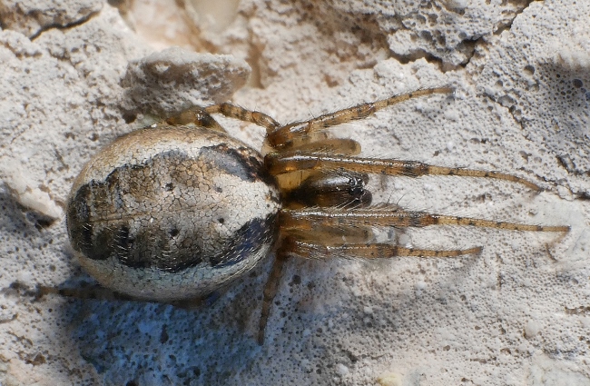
From the camera, how far is point (18, 88)? [centimetres] Answer in JSON. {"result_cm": 2.9}
Work out how far the spider seen at (240, 203) is from point (583, 63). [centimetres] Answer in JSON. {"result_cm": 1.2}
Is the spider more distant from the camera than 4cm? Answer in JSON. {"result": false}
What's the depth to point (583, 63)? [centimetres] Answer in JSON. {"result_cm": 2.9}
How far is point (196, 20) from me, looking through this camera? [centimetres] Answer in JSON. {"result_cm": 3.1}
What is the direct line distance between point (48, 181) and point (18, 88)? [centimetres] Answer in JSON. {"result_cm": 0.3}
How far away from the viewer does point (48, 181) sit? [centimetres] Answer in JSON. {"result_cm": 2.9}
